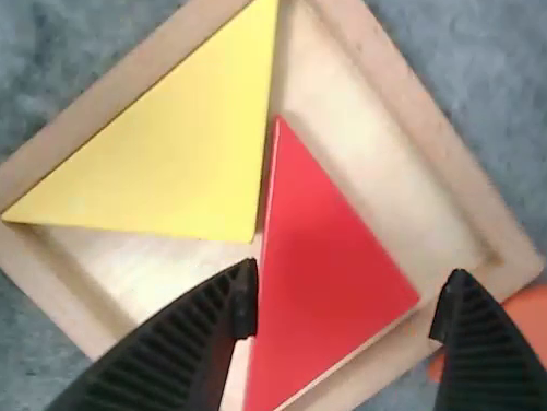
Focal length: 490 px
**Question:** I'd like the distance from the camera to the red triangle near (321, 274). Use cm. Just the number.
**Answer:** 15.3

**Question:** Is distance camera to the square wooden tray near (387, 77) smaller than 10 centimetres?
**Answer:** No

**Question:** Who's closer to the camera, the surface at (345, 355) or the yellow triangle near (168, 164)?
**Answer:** yellow triangle near (168, 164)

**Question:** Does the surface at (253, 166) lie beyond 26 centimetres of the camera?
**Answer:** No

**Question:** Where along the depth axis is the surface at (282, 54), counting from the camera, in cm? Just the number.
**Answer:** 14.0

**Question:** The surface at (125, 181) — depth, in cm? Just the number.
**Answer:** 13.9

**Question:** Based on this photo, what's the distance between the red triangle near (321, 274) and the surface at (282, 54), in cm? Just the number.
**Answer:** 6.7

